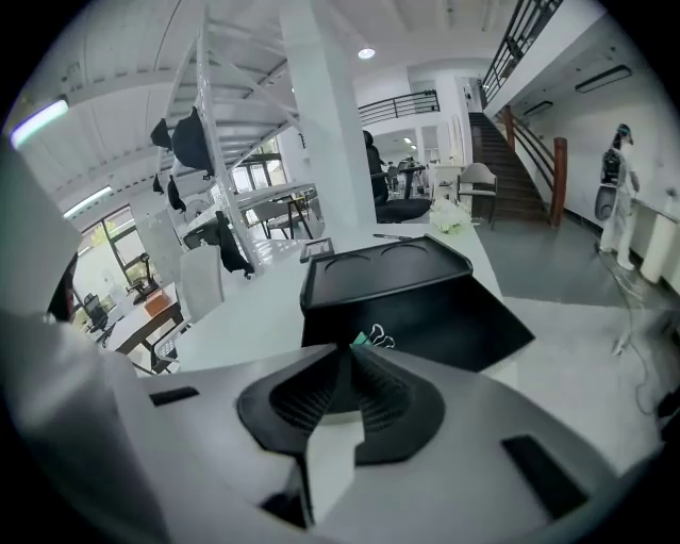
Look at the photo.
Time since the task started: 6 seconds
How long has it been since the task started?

It has been 6 seconds since the task started.

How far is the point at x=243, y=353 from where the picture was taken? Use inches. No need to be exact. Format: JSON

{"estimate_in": 9}

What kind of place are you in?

An office or workshop space

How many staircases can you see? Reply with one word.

One

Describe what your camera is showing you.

A gripper is in front of a white table with a black tray-like container and a binder clip, in a bright room with chairs, desks, a staircase and a person standing to the right.

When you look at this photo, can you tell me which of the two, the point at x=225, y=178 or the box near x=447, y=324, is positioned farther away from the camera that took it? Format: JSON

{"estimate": "point at x=225, y=178"}

